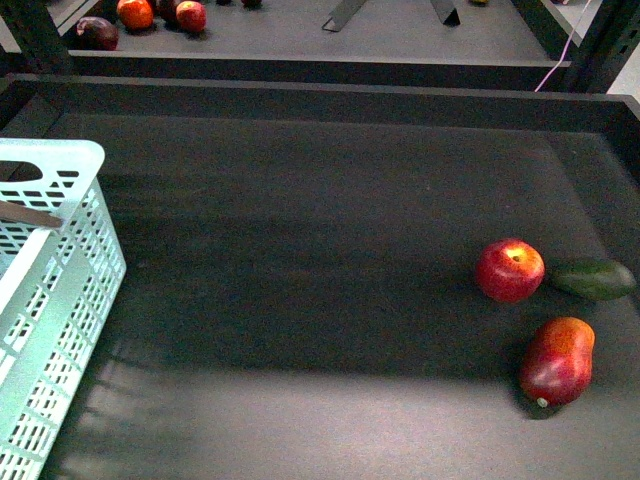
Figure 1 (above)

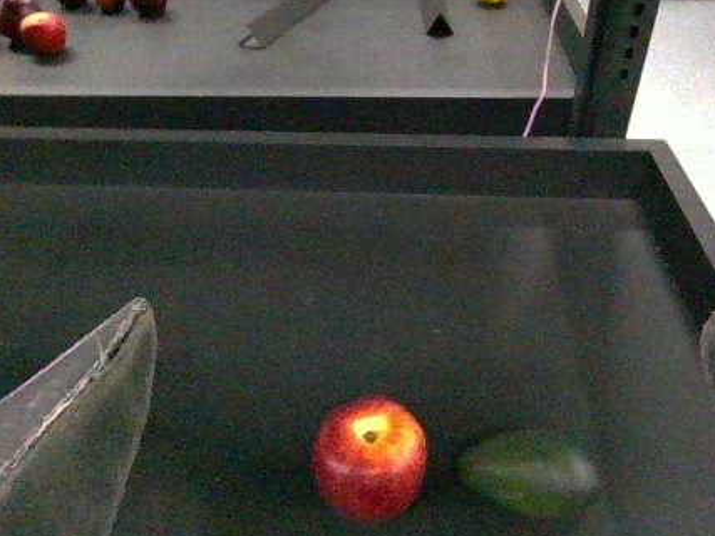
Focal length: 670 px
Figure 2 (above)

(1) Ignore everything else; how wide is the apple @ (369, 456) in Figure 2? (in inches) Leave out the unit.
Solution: 3.2
